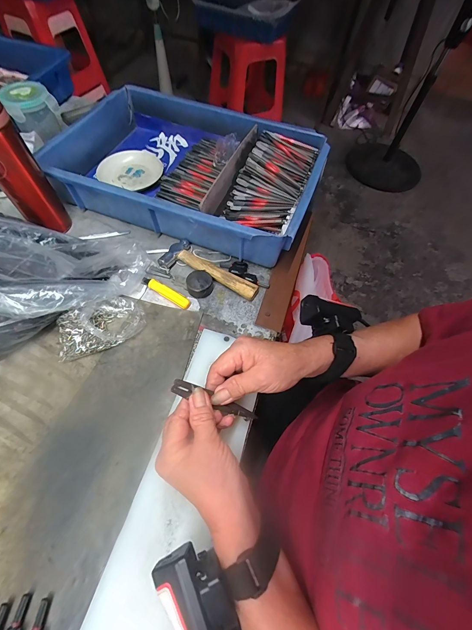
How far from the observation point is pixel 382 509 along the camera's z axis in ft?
0.637

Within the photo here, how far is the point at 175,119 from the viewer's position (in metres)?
0.595

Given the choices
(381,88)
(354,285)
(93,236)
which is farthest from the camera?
(381,88)

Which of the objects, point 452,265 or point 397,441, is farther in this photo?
point 452,265

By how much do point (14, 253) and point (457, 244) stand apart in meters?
1.770

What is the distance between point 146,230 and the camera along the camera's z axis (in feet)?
1.593

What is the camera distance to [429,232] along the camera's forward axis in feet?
4.729

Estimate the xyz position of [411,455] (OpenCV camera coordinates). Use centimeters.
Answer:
(12.1, 9.7, 19.6)

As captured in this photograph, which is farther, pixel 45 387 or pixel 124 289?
pixel 124 289

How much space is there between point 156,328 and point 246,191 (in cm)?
28.6

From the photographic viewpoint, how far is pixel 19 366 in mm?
360

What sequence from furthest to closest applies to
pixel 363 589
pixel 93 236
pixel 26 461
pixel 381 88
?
pixel 381 88 → pixel 93 236 → pixel 26 461 → pixel 363 589

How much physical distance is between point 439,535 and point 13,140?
1.867ft

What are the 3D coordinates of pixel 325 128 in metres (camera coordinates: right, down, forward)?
(0.677, -1.423, 2.162)

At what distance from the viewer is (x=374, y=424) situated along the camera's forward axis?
9.44 inches

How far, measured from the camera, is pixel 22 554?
0.885ft

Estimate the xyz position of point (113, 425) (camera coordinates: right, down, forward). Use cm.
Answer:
(-14.4, 13.0, 33.0)

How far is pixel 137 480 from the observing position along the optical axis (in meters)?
0.303

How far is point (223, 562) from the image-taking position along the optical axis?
210 mm

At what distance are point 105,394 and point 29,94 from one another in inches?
21.43

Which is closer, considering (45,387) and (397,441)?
(397,441)

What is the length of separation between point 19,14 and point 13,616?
2.330 metres

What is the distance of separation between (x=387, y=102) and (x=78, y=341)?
8.674ft
